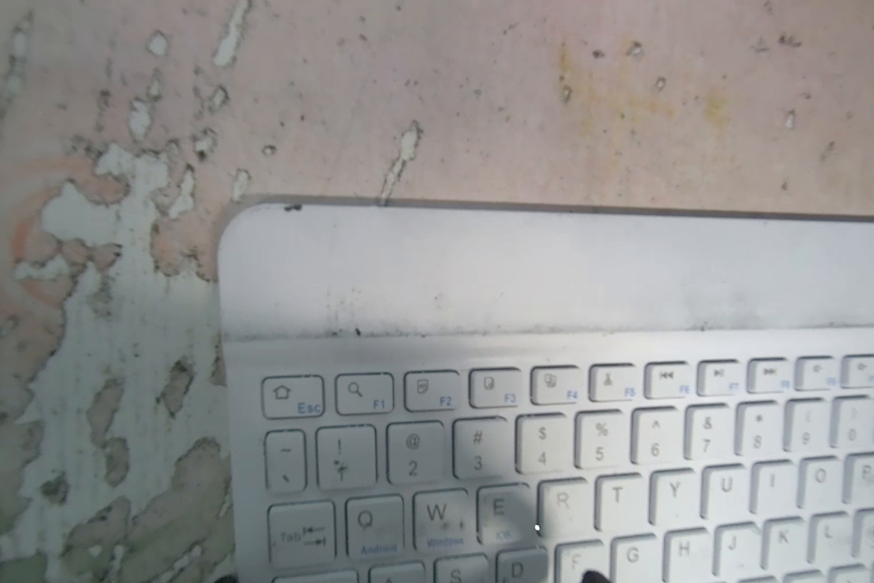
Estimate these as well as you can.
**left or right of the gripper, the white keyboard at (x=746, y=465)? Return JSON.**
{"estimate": "right"}

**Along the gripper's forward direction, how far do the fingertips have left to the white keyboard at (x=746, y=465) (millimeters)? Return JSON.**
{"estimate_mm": 23}

